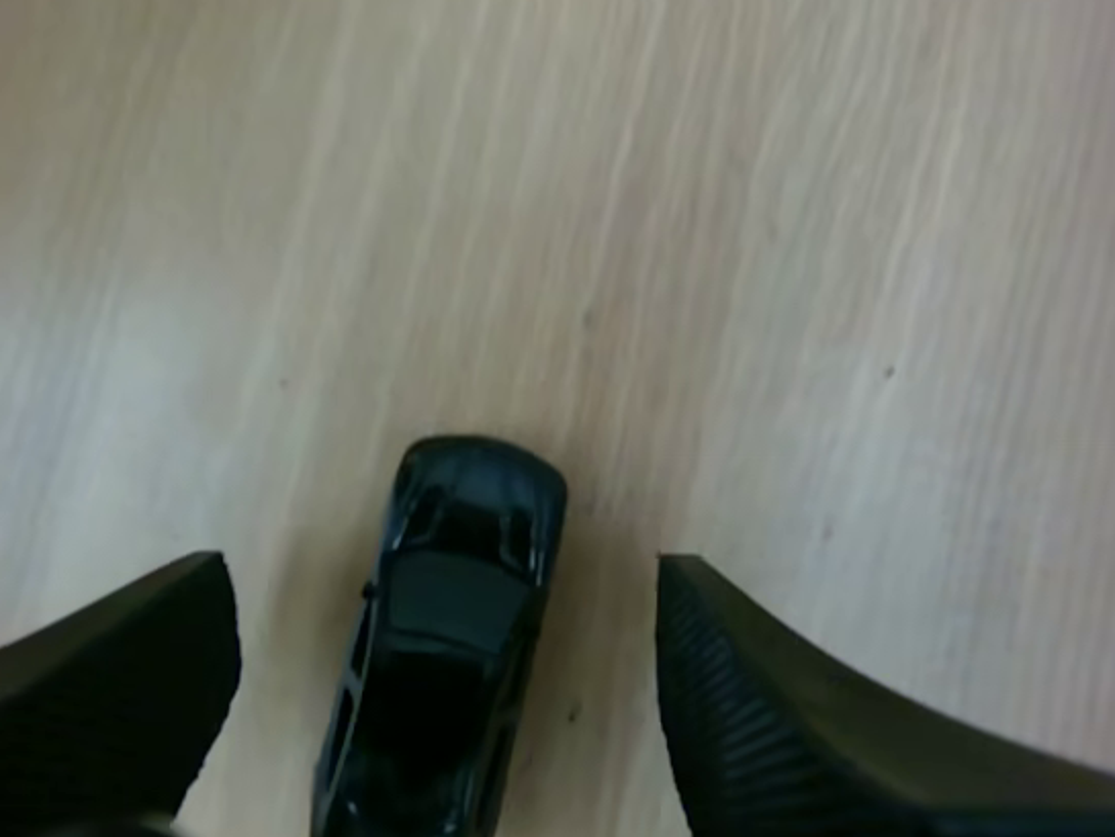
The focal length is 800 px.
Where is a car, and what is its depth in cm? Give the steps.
Pixel: (438, 657)
Opposite edges: (356, 635), (527, 673)
Apparent size = √((527 - 356)² + (673 - 635)²) = 175 px
Actual size ≈ 2.6 cm
Distance = focal length × actual size / apparent size = 800 × 2.6 / 175 = 11.9 cm
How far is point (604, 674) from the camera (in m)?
0.132
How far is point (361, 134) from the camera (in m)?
0.140
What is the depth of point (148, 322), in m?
0.137
